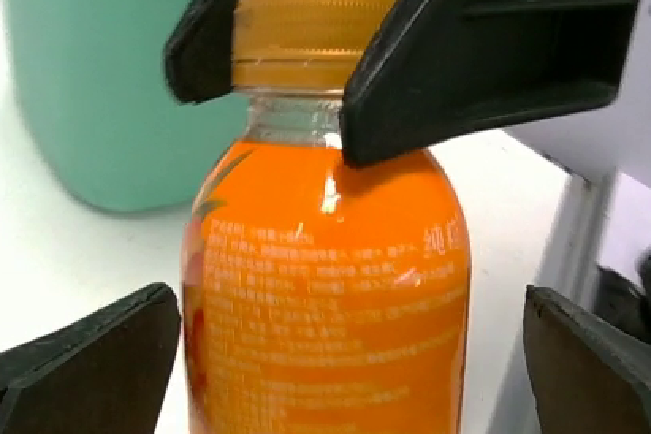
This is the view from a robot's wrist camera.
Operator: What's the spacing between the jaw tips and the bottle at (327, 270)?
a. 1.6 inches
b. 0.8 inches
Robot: a. 1.6 inches
